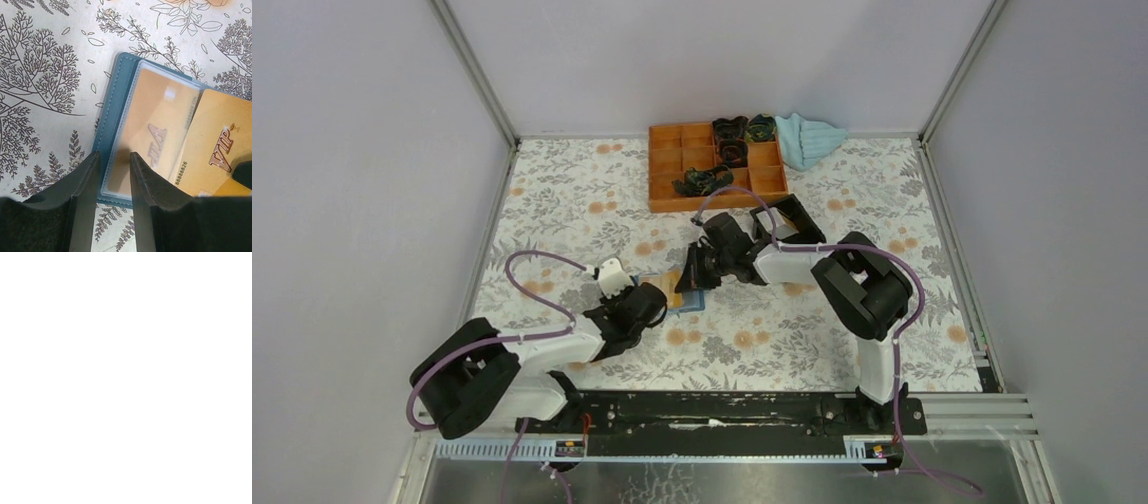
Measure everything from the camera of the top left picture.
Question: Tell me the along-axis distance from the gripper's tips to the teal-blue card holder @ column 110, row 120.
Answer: 2.1 cm

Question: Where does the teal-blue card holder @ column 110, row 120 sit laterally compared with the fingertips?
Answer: 0.3 cm to the left

